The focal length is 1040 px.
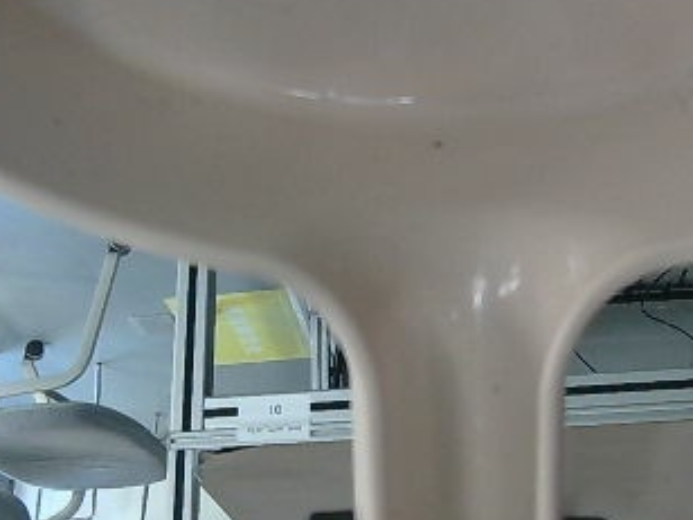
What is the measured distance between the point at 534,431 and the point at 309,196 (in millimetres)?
53

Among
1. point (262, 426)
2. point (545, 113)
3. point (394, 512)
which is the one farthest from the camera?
point (262, 426)

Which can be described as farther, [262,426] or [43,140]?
[262,426]

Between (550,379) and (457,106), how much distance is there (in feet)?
0.205

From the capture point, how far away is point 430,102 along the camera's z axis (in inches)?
7.47

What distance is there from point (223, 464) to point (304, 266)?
0.970 metres

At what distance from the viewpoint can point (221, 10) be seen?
0.191 m

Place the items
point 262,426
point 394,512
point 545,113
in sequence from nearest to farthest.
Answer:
point 394,512 < point 545,113 < point 262,426

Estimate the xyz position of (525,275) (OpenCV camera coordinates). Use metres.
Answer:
(0.027, 0.002, 0.156)

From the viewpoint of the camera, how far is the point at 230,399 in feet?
3.554

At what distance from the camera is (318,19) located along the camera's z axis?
0.627 feet

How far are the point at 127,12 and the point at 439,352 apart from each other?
0.087m

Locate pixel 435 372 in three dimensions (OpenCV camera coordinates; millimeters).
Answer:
(13, 16, 150)

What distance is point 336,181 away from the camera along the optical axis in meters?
0.173

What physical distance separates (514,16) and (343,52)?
1.23 inches

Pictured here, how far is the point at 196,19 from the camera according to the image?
0.191 meters

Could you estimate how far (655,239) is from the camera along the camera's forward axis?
15.3 cm

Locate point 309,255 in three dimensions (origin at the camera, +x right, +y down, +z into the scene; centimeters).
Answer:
(-0.6, -0.1, 15.9)

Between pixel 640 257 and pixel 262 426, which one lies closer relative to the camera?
pixel 640 257

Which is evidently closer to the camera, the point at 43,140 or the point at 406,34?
the point at 43,140

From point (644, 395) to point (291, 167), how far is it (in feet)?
3.148

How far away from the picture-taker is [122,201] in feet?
0.509

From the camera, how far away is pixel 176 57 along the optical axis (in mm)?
191
